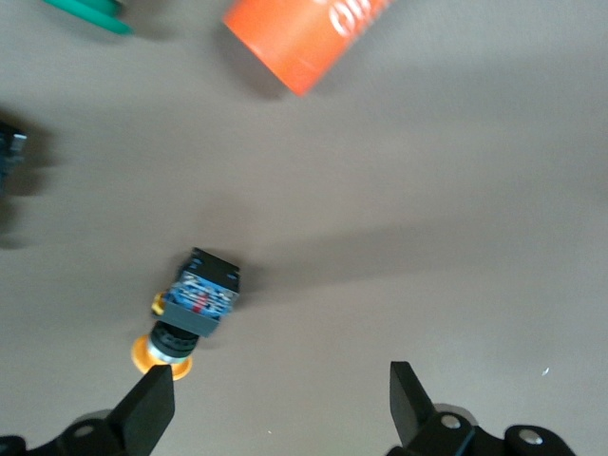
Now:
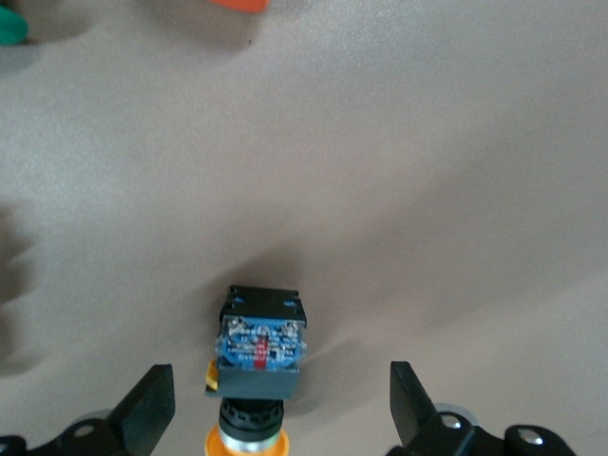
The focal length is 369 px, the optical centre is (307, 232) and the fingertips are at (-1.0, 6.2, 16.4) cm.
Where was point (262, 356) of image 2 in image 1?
[200, 305]
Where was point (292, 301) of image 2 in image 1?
[233, 275]
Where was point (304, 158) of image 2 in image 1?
[281, 185]
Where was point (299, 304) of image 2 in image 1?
[237, 279]
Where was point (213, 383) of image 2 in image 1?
[159, 309]
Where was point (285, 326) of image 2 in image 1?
[223, 291]
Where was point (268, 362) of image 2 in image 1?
[202, 310]
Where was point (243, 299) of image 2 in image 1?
[201, 262]
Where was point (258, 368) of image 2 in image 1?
[194, 311]
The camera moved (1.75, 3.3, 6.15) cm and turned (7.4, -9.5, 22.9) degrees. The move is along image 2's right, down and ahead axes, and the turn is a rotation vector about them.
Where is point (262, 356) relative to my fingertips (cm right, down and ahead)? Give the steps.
In image 1: (200, 305)
Lens distortion: small
Corrected for the turn = (200, 305) rotated by (-7.4, 9.5, -22.9) degrees = (306, 377)
Parallax in x = 306 - 262 = 44 px
Pixels from centre = 306 - 307 = -1 px
Depth = (focal length · move right - pixels from centre · move ahead) / parallax = (369 · 1.75 - (-1) · 6.15) / 44 = (645.75 - (-6.15)) / 44 = 651.9 / 44 = 14.8 cm
Right of the camera = (x - centre x) · depth / focal length = (262 - 307) · 14.8 / 369 = -1.8 cm
Down from the camera = (y - centre y) · depth / focal length = (356 - 232) · 14.8 / 369 = 5.0 cm
From the fingertips = (right, down, depth) - fingertips = (-1.8, 5.0, 14.8) - (-1.0, 6.2, 16.4) = (-0.8, -1.2, -1.6) cm
If I closed now, would that point be between the fingertips? maybe
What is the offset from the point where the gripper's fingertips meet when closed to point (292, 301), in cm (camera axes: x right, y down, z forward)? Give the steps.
In image 1: (233, 275)
Lens distortion: small
Corrected for the turn = (233, 275) rotated by (-7.4, 9.5, -22.9) degrees = (325, 336)
Parallax in y = 336 - 301 = 35 px
Pixels from centre = 336 - 232 = 104 px
Depth = (focal length · move down - pixels from centre · move ahead) / parallax = (369 · 3.3 - 104 · 6.15) / 35 = (1217.7 - 639.6) / 35 = 578.1 / 35 = 16.5 cm
Right of the camera = (x - centre x) · depth / focal length = (292 - 307) · 16.5 / 369 = -0.7 cm
Down from the camera = (y - centre y) · depth / focal length = (301 - 232) · 16.5 / 369 = 3.1 cm
From the fingertips = (right, down, depth) - fingertips = (-0.7, 3.1, 16.5) - (-1.0, 6.2, 16.4) = (0.3, -3.1, 0.1) cm
If I closed now, would that point be between the fingertips? no
